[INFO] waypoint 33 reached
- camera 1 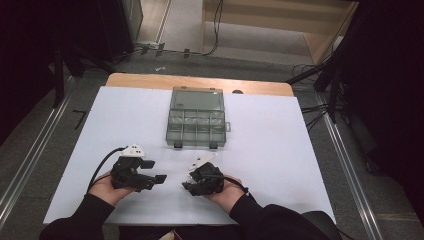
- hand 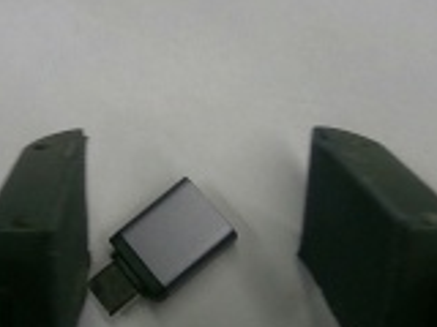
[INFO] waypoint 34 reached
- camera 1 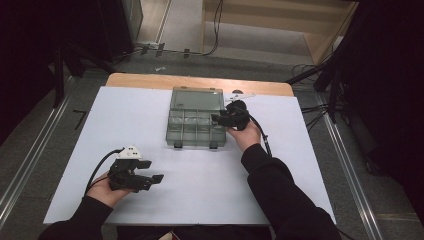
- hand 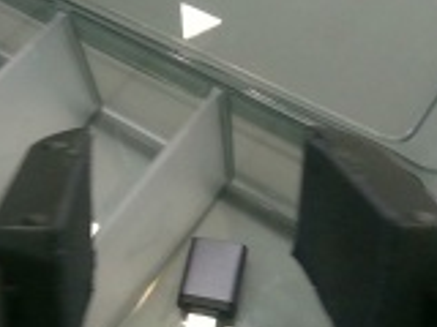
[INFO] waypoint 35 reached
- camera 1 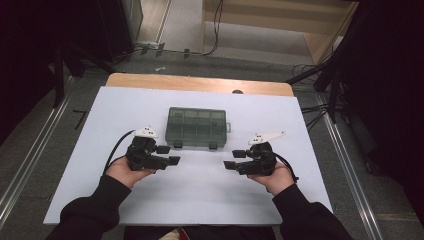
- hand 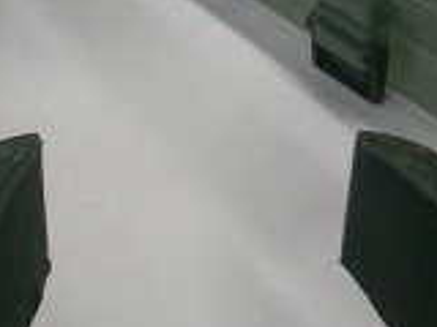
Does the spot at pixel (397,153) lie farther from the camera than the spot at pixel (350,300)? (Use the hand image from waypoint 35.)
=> no
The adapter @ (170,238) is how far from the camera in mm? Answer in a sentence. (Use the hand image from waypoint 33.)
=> Along the camera's viewing axis, the adapter @ (170,238) is 104 millimetres out.
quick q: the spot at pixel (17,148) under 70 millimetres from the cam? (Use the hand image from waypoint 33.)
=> no
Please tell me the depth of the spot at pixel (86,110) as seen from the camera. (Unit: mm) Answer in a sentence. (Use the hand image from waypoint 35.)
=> Relative to the camera, the spot at pixel (86,110) sits at a depth of 221 millimetres.
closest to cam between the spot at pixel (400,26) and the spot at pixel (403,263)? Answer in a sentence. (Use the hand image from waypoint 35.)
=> Measured from the camera, the closer of the spot at pixel (400,26) and the spot at pixel (403,263) is the spot at pixel (403,263).
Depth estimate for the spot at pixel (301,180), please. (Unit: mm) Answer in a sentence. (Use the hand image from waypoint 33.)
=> The camera is separated from the spot at pixel (301,180) by 113 millimetres.
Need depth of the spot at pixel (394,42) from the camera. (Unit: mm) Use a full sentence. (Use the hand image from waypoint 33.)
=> The distance from the camera to the spot at pixel (394,42) comes out to 123 millimetres.
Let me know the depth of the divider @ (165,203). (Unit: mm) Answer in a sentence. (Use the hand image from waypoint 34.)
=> Judging by eye, the divider @ (165,203) is 137 millimetres from the camera.
